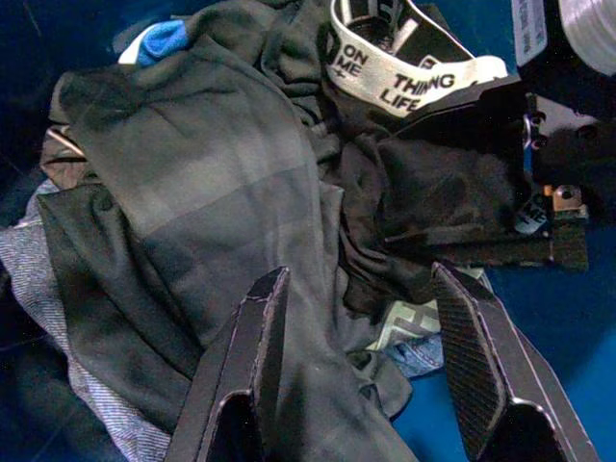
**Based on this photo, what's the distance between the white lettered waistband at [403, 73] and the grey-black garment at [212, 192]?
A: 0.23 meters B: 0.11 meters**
B

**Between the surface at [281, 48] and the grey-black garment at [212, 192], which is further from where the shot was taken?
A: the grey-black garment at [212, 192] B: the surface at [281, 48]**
B

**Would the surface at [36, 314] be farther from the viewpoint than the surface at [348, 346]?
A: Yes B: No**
B

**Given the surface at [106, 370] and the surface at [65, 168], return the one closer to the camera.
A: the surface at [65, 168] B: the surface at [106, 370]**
B

